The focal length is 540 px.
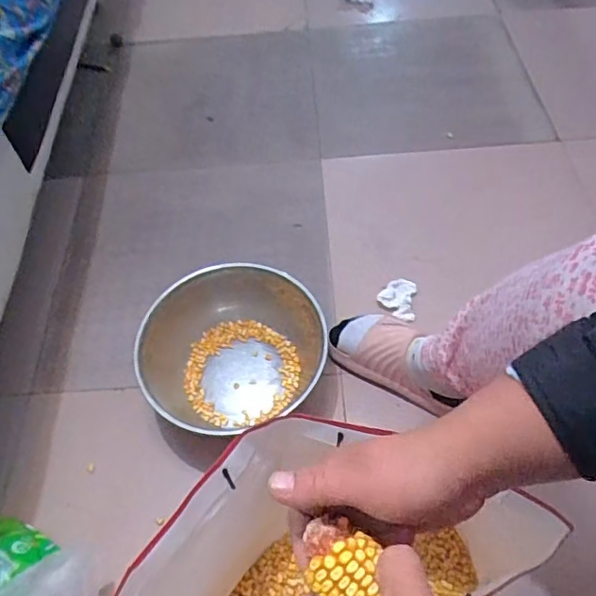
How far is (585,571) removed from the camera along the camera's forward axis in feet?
2.206

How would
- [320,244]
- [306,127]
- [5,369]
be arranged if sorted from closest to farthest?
[5,369], [320,244], [306,127]

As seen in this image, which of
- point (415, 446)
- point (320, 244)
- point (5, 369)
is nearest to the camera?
point (415, 446)

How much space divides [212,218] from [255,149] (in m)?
0.225

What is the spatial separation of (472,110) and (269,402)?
799 mm

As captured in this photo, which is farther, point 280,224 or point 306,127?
point 306,127

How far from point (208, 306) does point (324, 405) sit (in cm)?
24.9

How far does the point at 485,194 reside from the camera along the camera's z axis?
1218 mm

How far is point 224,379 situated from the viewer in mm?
869

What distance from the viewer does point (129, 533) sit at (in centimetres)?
74.8

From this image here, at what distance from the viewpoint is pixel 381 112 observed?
120.9 centimetres

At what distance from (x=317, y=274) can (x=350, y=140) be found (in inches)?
14.90

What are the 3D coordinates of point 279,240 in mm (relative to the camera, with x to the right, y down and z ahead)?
(-35, -112, 1039)

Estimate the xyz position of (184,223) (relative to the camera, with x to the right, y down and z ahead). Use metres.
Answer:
(-0.227, -0.148, 1.076)

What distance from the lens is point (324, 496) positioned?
0.992ft

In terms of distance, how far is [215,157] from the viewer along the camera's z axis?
121.3 cm

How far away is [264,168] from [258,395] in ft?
1.783

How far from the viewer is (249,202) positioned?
3.669 feet

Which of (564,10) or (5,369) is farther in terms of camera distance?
(564,10)

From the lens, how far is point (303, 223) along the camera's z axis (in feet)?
3.525

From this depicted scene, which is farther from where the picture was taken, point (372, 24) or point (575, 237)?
point (372, 24)

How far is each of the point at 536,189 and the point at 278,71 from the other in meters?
0.726

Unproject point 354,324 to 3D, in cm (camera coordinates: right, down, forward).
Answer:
(9.0, 4.3, 86.1)
